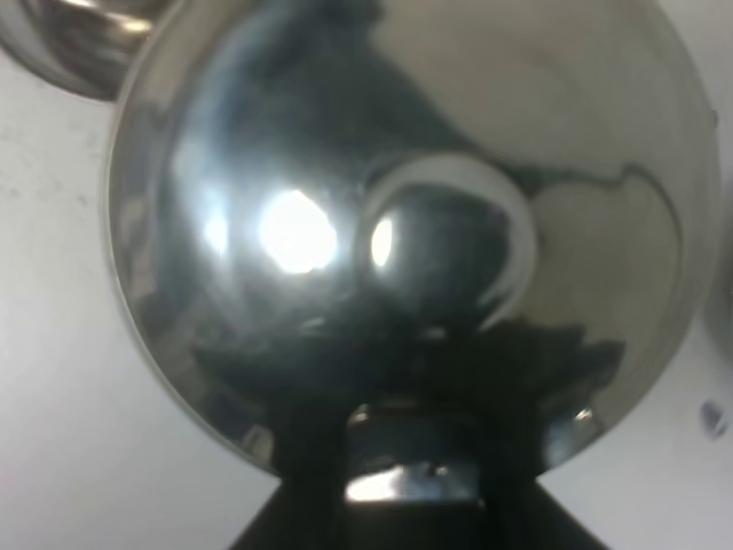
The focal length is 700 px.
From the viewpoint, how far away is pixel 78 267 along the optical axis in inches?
8.57

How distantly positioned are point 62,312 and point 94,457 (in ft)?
0.155

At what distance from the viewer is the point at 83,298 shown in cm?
21.9

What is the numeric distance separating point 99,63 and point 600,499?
21.0cm

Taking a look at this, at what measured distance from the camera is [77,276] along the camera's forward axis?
0.715 ft

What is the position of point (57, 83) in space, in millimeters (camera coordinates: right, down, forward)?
(-93, -58, 212)

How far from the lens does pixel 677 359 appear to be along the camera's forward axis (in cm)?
23.4

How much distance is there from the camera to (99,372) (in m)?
0.221

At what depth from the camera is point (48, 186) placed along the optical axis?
0.216 meters

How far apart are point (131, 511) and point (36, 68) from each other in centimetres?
14.0

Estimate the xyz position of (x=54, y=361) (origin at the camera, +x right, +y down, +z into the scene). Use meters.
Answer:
(-0.098, 0.027, 0.220)

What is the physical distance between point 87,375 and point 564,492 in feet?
0.522

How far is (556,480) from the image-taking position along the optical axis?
0.234 metres

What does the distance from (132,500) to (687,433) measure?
0.183 meters

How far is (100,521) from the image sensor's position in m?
0.224

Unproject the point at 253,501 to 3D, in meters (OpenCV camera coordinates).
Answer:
(-0.037, 0.073, 0.227)

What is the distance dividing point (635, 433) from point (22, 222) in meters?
0.207

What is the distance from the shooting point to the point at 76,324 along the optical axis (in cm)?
21.9
